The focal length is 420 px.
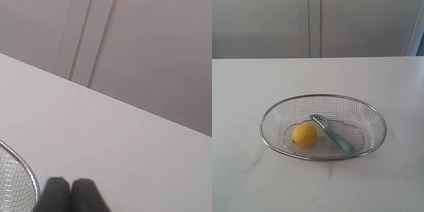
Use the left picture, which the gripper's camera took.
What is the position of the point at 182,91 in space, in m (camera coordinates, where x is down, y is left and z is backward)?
(-0.043, -0.226, -1.275)

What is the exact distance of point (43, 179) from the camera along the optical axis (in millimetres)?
596

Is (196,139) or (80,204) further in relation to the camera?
(196,139)

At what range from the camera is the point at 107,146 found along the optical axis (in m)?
0.702

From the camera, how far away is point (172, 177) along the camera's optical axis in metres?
0.682

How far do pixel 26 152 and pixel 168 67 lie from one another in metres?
0.711

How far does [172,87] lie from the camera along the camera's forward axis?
127.8 centimetres

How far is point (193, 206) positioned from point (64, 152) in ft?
0.683

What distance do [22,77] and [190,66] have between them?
1.923 feet

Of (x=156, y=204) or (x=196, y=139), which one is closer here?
(x=156, y=204)

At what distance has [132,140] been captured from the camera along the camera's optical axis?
2.422 feet

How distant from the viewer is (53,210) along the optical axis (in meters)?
0.097

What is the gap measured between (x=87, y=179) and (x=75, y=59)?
2.392ft

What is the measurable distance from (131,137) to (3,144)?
0.900ft

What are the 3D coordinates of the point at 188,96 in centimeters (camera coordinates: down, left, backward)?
(-2.8, -24.4, -127.8)

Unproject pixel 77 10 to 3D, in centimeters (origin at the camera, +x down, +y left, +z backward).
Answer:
(-28.1, 8.5, -122.8)

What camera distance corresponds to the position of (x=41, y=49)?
1.318 metres

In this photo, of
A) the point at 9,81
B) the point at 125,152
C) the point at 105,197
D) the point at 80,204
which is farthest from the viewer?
the point at 9,81

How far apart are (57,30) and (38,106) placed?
22.86 inches

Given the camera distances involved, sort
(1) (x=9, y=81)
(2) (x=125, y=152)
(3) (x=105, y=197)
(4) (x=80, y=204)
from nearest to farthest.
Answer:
(4) (x=80, y=204), (3) (x=105, y=197), (2) (x=125, y=152), (1) (x=9, y=81)

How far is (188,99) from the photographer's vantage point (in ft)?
4.213

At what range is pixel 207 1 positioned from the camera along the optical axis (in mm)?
1123

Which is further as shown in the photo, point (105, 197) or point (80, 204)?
point (105, 197)
